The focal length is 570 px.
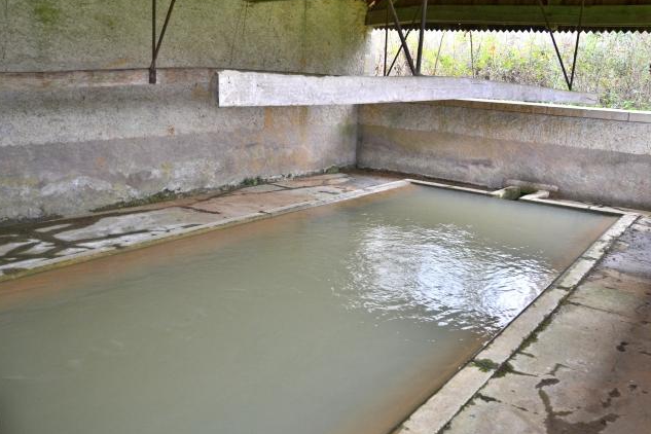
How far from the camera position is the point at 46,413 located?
10.2ft

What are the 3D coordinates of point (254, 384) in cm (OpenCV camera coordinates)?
(-43, 101, 346)

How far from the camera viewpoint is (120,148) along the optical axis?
23.4 ft

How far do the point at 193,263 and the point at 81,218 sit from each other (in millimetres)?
2018

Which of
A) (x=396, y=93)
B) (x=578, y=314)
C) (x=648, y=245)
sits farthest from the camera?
(x=648, y=245)

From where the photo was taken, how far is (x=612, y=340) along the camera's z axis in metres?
4.06

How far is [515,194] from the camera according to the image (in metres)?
9.05

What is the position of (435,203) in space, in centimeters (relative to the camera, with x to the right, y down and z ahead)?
(161, -20, 832)

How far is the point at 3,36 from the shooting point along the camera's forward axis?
19.4 ft

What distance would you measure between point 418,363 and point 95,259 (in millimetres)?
3144

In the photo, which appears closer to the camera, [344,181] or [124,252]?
[124,252]

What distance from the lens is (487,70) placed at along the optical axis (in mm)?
15502

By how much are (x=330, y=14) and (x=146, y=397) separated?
25.8 ft

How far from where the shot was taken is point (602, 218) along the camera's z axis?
784cm

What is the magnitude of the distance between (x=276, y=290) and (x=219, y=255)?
101cm

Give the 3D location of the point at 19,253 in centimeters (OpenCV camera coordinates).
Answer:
(-278, 33, 525)

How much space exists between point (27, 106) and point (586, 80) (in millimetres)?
12993

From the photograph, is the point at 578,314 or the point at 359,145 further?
the point at 359,145

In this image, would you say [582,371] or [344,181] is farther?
[344,181]

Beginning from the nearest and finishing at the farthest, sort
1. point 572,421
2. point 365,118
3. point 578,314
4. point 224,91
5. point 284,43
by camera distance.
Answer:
point 572,421, point 224,91, point 578,314, point 284,43, point 365,118

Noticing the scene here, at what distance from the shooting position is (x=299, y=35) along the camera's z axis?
9.17 metres

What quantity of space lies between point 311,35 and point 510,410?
7.56 m

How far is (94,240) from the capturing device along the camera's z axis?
5.72 metres
